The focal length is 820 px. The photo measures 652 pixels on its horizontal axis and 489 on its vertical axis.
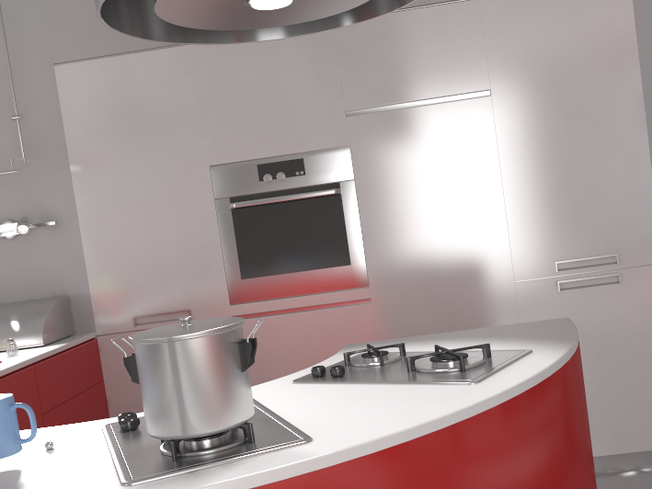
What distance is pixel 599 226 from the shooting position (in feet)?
10.9

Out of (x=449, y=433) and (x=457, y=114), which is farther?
(x=457, y=114)

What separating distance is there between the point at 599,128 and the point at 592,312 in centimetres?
75

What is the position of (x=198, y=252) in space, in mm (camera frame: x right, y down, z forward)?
(-543, 34, 3483)

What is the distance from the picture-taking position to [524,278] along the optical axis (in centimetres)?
335

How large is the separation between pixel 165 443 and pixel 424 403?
46cm

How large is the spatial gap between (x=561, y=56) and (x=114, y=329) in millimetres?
2192

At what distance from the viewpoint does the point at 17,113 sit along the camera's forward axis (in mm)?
3340

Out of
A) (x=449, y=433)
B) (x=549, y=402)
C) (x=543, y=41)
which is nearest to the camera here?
(x=449, y=433)

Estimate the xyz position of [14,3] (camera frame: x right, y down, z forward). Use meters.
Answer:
(-1.32, -1.02, 3.51)

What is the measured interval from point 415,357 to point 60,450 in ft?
2.36

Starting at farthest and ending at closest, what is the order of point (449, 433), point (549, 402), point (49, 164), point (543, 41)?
point (49, 164) > point (543, 41) > point (549, 402) > point (449, 433)

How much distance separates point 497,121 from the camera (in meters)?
3.33

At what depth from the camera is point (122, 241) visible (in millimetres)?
3515

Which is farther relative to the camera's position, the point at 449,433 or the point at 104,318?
the point at 104,318

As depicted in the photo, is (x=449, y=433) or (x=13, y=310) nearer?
(x=449, y=433)

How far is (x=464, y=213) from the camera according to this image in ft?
11.0

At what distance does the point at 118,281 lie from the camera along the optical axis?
352cm

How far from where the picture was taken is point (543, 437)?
155 centimetres

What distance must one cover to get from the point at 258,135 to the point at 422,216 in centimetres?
76

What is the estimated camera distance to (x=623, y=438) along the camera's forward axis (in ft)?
11.0

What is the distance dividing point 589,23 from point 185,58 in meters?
1.66

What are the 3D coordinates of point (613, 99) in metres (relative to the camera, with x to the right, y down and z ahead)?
(1.16, -0.58, 3.28)
